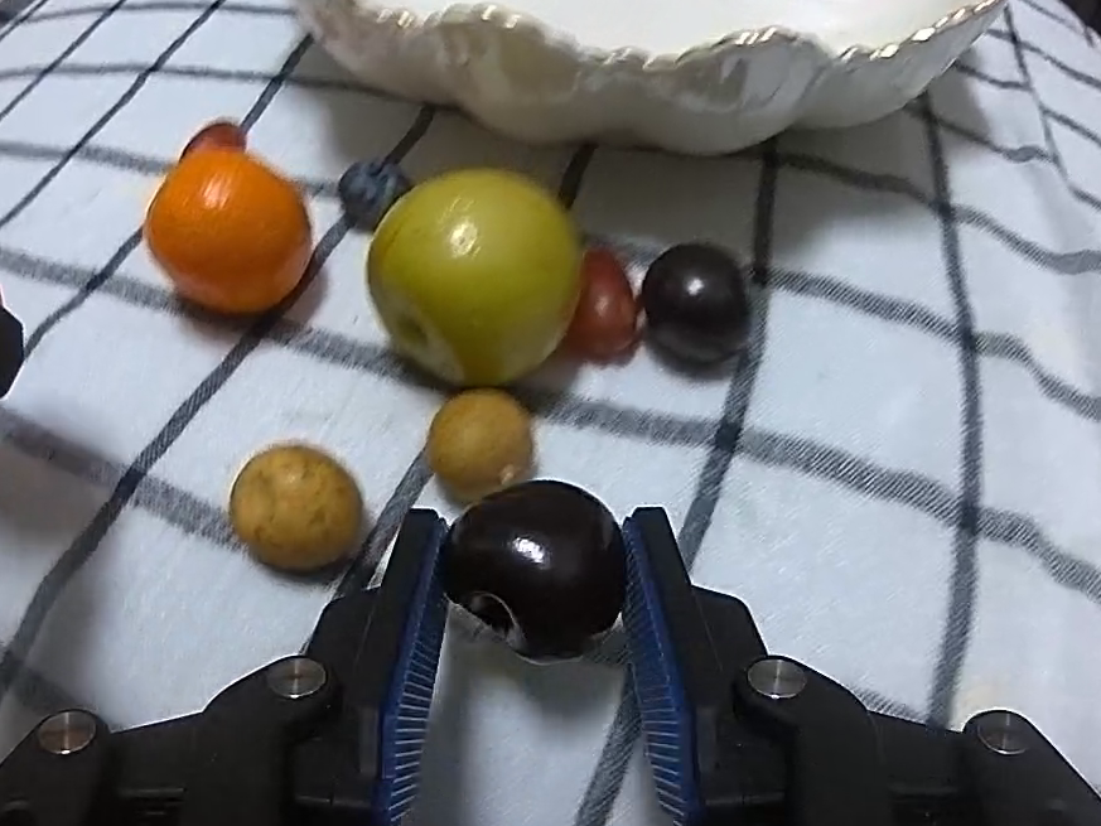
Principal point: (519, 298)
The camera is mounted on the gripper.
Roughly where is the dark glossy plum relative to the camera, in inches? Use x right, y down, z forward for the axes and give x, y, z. (0.0, 1.3, 3.9)
